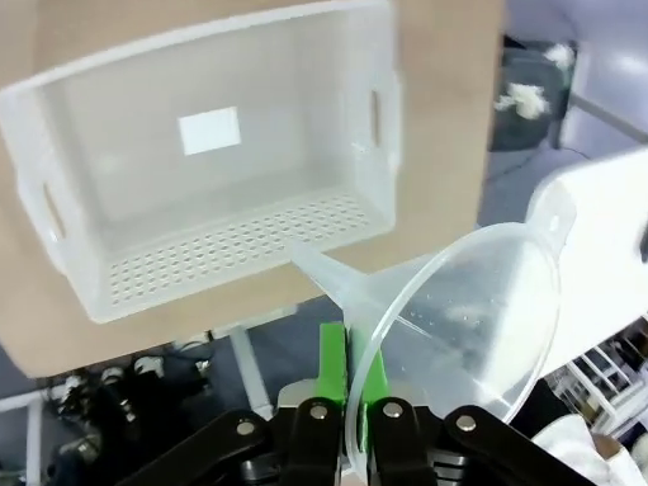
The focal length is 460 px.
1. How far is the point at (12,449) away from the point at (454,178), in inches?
Approx. 89 inches.
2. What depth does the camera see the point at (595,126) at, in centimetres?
Approx. 179 centimetres.
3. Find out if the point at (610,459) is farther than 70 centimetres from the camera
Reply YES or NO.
YES.
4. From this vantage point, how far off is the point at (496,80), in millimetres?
Approx. 459 millimetres.
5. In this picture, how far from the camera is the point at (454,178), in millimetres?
Approx. 518 millimetres.
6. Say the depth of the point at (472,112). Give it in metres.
Approx. 0.47 metres.
